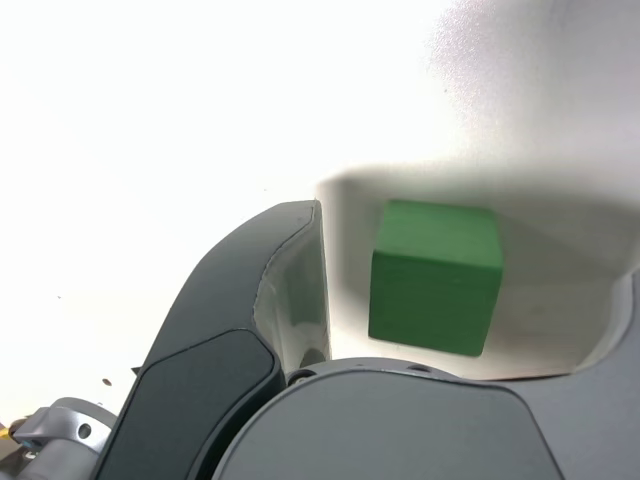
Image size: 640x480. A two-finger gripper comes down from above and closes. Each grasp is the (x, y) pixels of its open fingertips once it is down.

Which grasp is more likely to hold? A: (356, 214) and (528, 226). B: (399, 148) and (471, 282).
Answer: A

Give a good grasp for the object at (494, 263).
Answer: [[356, 248], [518, 270]]

